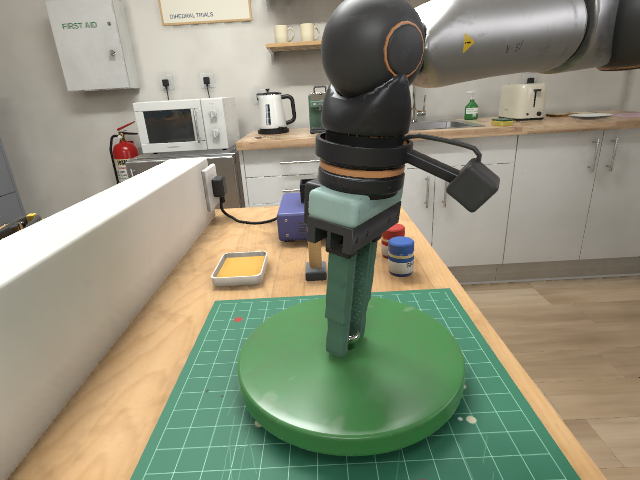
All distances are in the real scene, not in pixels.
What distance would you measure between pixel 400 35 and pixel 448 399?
0.250 meters

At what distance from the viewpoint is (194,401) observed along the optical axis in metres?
0.339

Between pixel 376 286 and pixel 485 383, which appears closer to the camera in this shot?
pixel 485 383

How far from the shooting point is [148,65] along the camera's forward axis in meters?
2.386

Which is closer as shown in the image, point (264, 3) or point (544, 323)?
point (544, 323)

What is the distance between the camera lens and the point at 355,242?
273 millimetres

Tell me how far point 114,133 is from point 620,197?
9.791 ft

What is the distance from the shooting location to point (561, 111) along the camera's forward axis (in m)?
2.511

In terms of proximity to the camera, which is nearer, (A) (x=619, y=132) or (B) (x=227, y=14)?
(A) (x=619, y=132)

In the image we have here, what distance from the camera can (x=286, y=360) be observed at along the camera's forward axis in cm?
34.5

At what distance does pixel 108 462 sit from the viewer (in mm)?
290

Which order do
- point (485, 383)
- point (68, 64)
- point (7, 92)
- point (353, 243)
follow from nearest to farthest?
point (353, 243), point (485, 383), point (68, 64), point (7, 92)

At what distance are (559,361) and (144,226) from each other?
1781 millimetres

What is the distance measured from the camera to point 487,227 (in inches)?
85.15

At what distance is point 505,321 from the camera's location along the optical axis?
1972 mm

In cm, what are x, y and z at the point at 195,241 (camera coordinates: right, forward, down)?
(-22.9, 72.6, 0.3)

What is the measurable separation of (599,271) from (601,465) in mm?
1461

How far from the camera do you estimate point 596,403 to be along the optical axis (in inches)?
57.06

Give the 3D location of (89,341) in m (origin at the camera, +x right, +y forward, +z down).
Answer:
(-0.224, 0.384, 0.099)

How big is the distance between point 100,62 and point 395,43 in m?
2.551

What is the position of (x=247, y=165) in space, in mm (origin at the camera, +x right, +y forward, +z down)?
(-372, 2026, -382)

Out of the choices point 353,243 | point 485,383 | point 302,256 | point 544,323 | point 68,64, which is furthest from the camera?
point 68,64

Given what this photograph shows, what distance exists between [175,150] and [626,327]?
2404 millimetres
